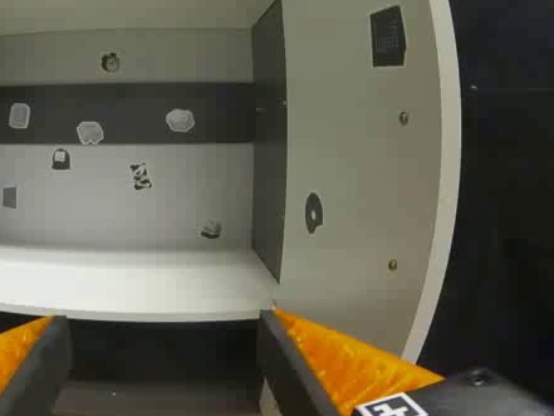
How far from the camera would you say the white shoe cabinet seen at (x=107, y=4) is in mm? Reply in plain English.
443mm, roughly.
How far from the camera would you say the spot at (x=245, y=381) is in mm? Reply in plain English.
580mm, roughly.
How far from the camera would you say the spot at (x=54, y=28) is in mm? Reply in plain English.
534mm, roughly.
How far from the camera would you say the spot at (x=236, y=339) is in mm? Reply in plain English.
700mm, roughly.
How far from the camera would you say the spot at (x=403, y=270) is in mm? Reply in plain English.
238mm, roughly.
How far from the camera would you say the spot at (x=197, y=385) is in mm? Reply in plain English.
558mm, roughly.
Do you think the spot at (x=240, y=176) or the spot at (x=338, y=147) is closer to the camera? Reply in plain English.
The spot at (x=338, y=147) is closer to the camera.
